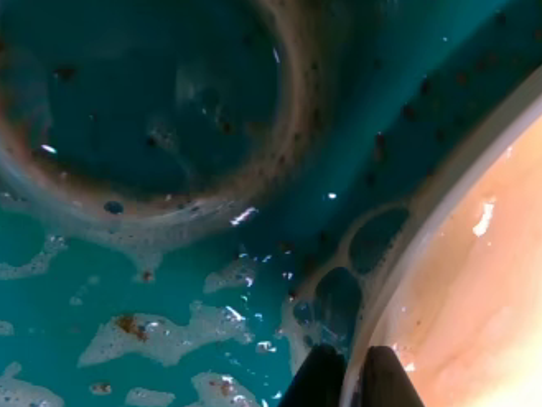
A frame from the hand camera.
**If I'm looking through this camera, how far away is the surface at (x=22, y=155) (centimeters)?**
8.5 centimeters

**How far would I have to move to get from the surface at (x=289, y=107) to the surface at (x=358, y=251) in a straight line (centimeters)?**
2.9 centimeters

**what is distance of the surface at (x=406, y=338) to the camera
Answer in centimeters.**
10.1 centimeters

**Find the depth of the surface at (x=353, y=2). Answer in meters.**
0.070 meters

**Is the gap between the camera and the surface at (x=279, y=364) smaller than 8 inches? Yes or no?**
yes

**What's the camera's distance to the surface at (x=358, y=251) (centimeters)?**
9.2 centimeters

